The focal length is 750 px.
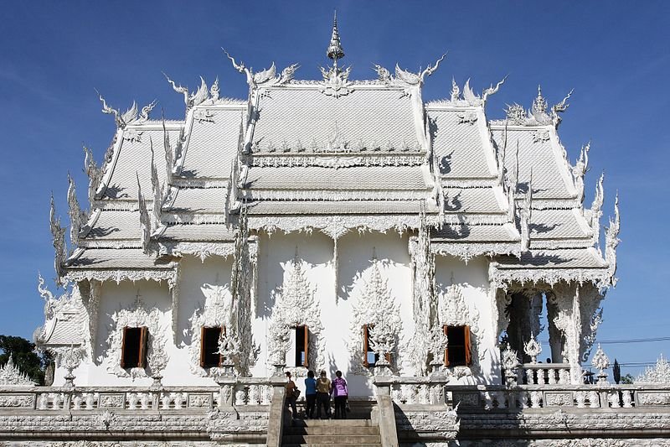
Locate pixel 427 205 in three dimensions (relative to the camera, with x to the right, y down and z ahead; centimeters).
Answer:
(229, -46, 1850)

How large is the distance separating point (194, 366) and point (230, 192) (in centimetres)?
433

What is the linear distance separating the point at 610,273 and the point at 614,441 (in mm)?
4447

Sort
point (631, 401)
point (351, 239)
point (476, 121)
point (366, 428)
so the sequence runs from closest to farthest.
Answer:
point (366, 428) < point (631, 401) < point (351, 239) < point (476, 121)

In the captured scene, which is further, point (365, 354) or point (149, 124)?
point (149, 124)

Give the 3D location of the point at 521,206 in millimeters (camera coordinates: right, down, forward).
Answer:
(5052, -454, 20281)

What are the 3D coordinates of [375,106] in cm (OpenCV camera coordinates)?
(120, -343, 2205)

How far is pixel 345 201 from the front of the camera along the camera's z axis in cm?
1873

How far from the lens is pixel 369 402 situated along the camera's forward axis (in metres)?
17.1

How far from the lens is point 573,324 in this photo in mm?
18672

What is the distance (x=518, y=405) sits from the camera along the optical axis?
1556 centimetres

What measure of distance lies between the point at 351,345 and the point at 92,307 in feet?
21.2

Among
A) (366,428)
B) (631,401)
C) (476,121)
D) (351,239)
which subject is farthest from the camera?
(476,121)

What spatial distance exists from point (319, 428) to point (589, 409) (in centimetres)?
587

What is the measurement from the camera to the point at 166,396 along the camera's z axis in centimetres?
1544

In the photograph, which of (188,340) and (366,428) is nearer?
(366,428)

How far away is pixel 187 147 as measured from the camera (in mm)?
21234

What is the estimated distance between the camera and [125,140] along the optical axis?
22.4 meters

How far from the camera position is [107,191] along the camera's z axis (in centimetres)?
2045

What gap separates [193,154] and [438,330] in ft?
30.6

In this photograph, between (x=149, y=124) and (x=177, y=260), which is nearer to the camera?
(x=177, y=260)

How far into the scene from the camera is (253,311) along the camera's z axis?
710 inches

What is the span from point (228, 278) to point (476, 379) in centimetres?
656
